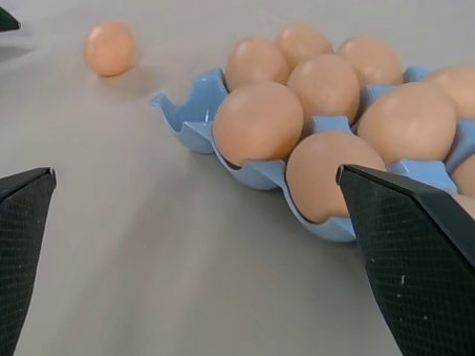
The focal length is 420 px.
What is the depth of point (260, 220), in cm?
20.6
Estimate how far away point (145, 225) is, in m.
0.206
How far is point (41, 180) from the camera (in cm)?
9.2
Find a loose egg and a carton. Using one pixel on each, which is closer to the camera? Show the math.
Loose egg: pixel (109, 48), depth ≈ 32.3 cm
Carton: pixel (190, 109), depth ≈ 25.9 cm
Depths: 25.9 < 32.3
Closer: carton
